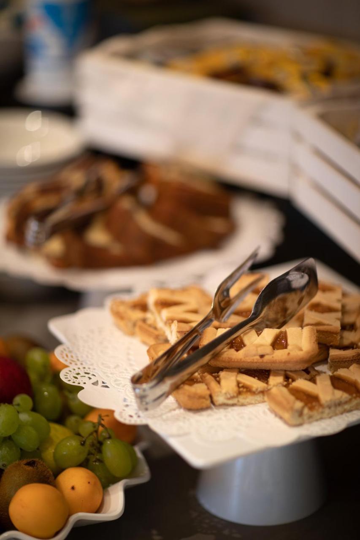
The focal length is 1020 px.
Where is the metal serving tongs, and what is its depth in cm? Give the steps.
Position in the image: (259, 318)
Endpoints: (136, 399), (316, 273)
Apparent size = √((316 - 136)² + (399 - 273)²) = 220 px
True size ≈ 15.2 cm
Depth = focal length × true size / apparent size = 1020 × 15.2 / 220 = 70.5 cm
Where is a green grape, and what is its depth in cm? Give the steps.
Position in the image: (117, 457)
Endpoints: (107, 439), (125, 476)
Apparent size = √((125 - 107)² + (476 - 439)²) = 41 px
True size ≈ 2.8 cm
Depth = focal length × true size / apparent size = 1020 × 2.8 / 41 = 69.7 cm
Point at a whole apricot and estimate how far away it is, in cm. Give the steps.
Position in the image: (113, 424)
Endpoints: (90, 411), (134, 437)
Apparent size = √((134 - 90)² + (437 - 411)²) = 51 px
True size ≈ 3.7 cm
Depth = focal length × true size / apparent size = 1020 × 3.7 / 51 = 74.0 cm
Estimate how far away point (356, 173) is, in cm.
79.9
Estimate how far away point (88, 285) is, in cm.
96.2
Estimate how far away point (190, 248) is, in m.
1.022
